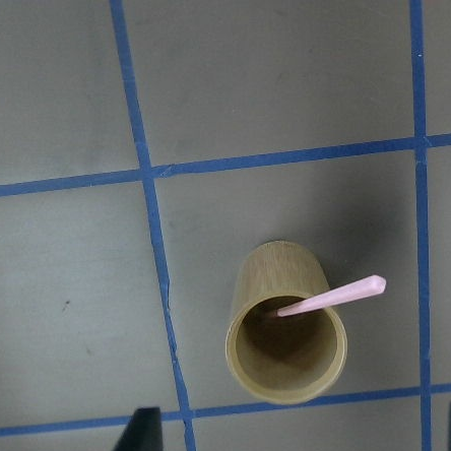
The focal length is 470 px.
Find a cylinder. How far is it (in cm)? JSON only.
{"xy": [286, 360], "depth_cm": 37.1}
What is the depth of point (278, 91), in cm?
39.3
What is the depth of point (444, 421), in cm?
47.7
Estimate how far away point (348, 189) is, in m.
0.415
